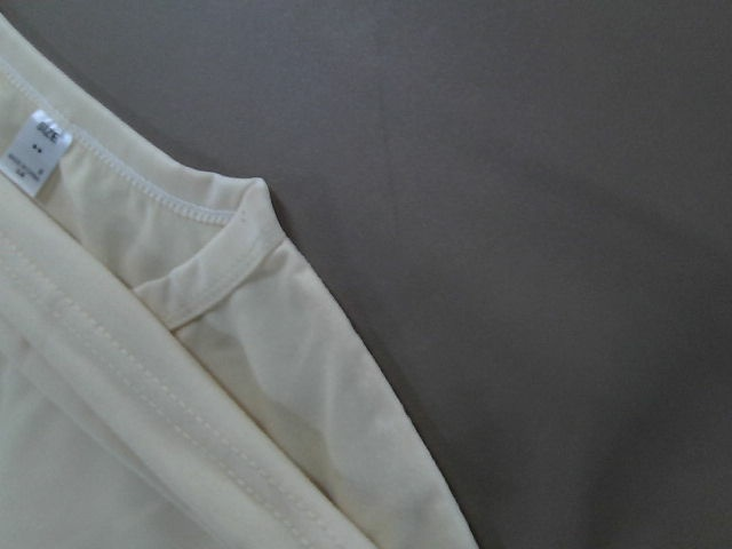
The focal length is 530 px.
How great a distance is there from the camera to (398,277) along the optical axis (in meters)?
0.16

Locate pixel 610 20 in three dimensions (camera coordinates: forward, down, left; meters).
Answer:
(0.149, -0.072, -0.069)

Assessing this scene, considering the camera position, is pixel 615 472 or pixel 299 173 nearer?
pixel 615 472

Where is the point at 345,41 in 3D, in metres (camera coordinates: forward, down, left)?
(0.166, -0.073, 0.007)

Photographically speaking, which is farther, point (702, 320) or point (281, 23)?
point (281, 23)

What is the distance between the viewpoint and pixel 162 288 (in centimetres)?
17.4

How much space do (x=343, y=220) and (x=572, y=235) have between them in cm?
6.7

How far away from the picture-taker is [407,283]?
0.16 m

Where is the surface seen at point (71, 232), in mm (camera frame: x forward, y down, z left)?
(185, -14, 103)

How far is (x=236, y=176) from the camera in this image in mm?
173

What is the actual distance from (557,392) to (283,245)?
0.09 meters

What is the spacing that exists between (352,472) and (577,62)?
0.441 ft

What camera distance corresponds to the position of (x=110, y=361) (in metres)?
0.16

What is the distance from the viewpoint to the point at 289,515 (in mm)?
147

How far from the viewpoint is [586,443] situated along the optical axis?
0.15m

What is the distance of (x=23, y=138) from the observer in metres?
0.19

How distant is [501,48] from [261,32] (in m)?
0.08

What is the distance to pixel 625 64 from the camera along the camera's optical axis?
148mm

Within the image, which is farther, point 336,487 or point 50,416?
point 50,416

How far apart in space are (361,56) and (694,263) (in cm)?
11.3
